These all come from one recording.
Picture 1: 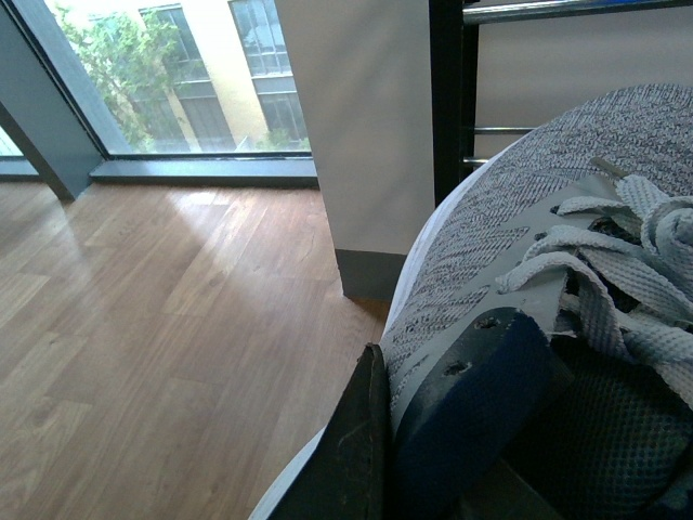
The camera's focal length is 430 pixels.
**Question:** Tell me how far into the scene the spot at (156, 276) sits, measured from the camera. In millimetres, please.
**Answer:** 1049 mm

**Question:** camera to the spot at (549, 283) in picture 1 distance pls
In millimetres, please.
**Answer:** 84 mm

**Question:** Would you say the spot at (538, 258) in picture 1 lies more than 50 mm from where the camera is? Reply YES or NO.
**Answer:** YES

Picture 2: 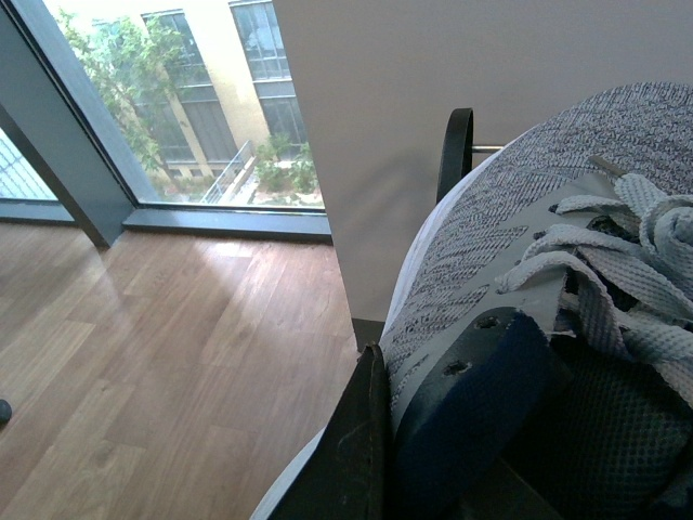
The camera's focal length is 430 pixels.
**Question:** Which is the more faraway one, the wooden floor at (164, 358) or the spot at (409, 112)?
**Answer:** The wooden floor at (164, 358)

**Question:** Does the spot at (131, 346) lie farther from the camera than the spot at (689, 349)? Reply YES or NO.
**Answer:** YES

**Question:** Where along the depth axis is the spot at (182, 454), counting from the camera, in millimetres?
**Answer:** 892 mm

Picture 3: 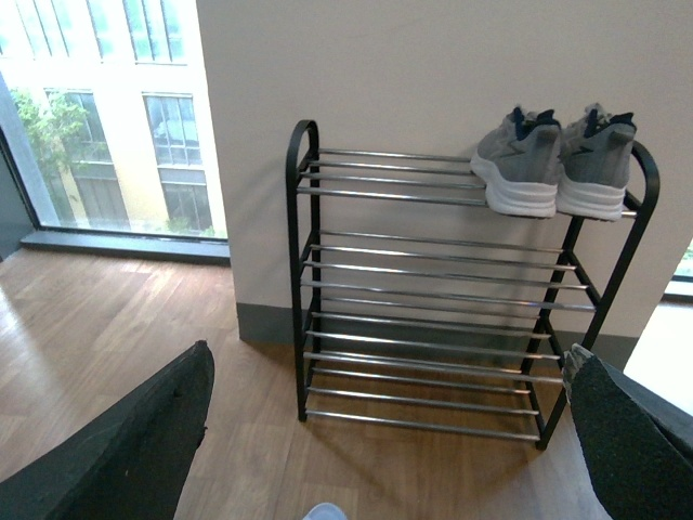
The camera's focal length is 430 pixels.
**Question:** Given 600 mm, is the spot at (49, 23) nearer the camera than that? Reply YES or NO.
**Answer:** NO

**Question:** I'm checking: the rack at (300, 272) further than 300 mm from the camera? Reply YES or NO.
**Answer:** YES

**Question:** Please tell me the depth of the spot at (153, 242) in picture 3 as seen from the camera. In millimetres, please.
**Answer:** 1415 mm

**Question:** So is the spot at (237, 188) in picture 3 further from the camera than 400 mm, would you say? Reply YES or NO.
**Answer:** YES

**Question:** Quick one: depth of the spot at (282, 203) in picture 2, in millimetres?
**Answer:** 1477 mm

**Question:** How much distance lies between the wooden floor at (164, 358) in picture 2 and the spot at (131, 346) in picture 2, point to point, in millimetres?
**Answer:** 125 mm

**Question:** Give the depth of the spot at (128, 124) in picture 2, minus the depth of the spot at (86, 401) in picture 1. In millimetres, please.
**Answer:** 644 mm

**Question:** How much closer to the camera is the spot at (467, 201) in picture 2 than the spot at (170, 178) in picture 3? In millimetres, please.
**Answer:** 1214 mm

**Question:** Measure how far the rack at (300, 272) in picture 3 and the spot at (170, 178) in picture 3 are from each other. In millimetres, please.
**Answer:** 870 mm

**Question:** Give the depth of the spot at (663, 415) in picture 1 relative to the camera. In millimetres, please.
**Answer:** 81 mm

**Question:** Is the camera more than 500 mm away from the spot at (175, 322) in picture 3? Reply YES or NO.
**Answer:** YES

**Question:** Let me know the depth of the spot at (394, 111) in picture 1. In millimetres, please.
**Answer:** 530 mm

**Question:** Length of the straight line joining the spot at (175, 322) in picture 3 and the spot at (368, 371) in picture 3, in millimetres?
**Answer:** 523 mm

